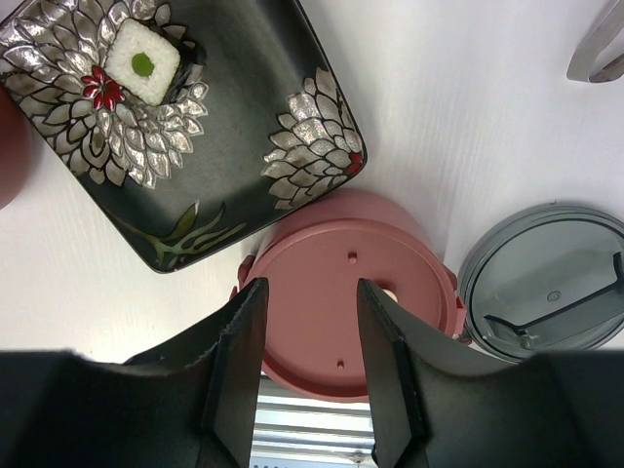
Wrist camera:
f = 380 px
> If a vertical crop line were drawn between the red lid at x=313, y=268 and the grey top lid at x=542, y=277, which side, right or left, should you keep to retain the grey top lid at x=542, y=277?
Right.
> To push the grey top lid at x=542, y=277 toward the red lid at x=313, y=268, which side of the grey top lid at x=542, y=277 does my hand go on, left or right, from the camera's view?
Right.
